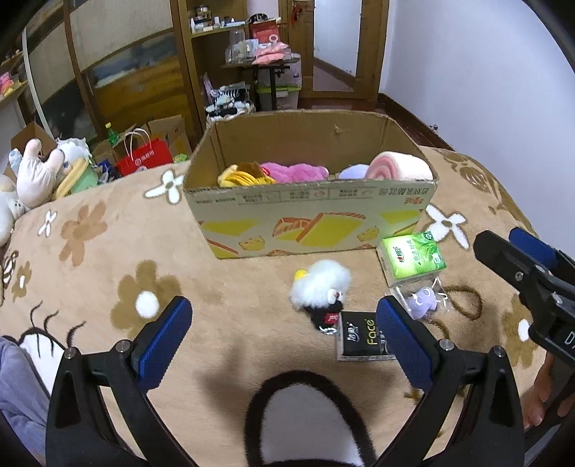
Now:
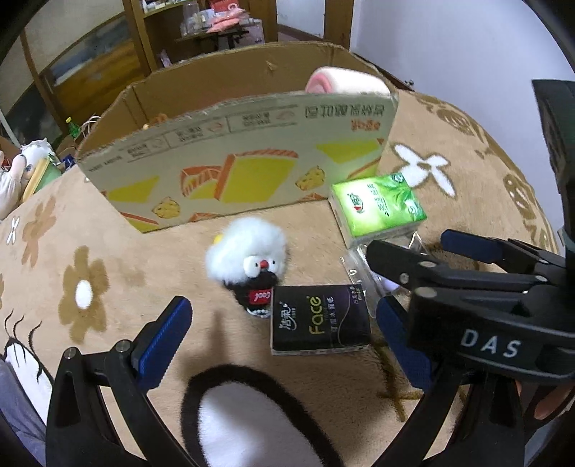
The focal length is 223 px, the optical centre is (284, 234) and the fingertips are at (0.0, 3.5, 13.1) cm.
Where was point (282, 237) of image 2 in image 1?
[349, 276]
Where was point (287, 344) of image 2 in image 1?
[351, 352]
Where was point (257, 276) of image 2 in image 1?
[334, 303]
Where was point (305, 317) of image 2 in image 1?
[364, 333]
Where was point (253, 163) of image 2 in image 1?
[333, 220]
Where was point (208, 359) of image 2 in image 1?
[281, 366]
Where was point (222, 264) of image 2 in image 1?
[313, 293]
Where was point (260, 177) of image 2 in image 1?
[335, 230]
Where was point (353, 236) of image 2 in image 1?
[396, 278]
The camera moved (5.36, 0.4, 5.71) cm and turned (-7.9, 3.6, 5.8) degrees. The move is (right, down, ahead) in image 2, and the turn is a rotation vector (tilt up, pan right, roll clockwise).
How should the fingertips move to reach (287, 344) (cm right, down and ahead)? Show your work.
Same point in image 1: (351, 352)
Lens distortion: too large to triangulate
Estimated depth: about 12.2 cm
Right of the camera: about 0.2 cm
Down from the camera: about 6.6 cm
From the fingertips = (right, down, depth) - fingertips = (0.2, 6.6, 12.2) - (0.0, 3.5, 13.1) = (0.2, 3.1, -0.9) cm
Would the fingertips close on that exact spot? no
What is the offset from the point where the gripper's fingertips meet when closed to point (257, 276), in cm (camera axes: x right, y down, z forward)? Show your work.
Same point in image 1: (334, 303)
Lens distortion: small
With the camera's turn undone = (334, 303) rotated by (7.9, -3.6, -5.8) degrees = (323, 265)
Disparity in x = 323 - 257 = 66 px
Pixels from centre = 323 - 284 = 39 px
Depth = (focal length * move right - pixels from centre * move ahead) / disparity = (223 * 5.36 - 39 * 5.71) / 66 = (1195.28 - 222.69) / 66 = 972.59 / 66 = 14.7 cm
Right of the camera = (x - centre x) * depth / focal length = (257 - 284) * 14.7 / 223 = -1.8 cm
Down from the camera = (y - centre y) * depth / focal length = (276 - 234) * 14.7 / 223 = 2.8 cm
From the fingertips = (right, down, depth) - fingertips = (-1.8, 2.8, 14.7) - (0.0, 3.5, 13.1) = (-1.8, -0.7, 1.6) cm
Would the fingertips close on that exact spot? no
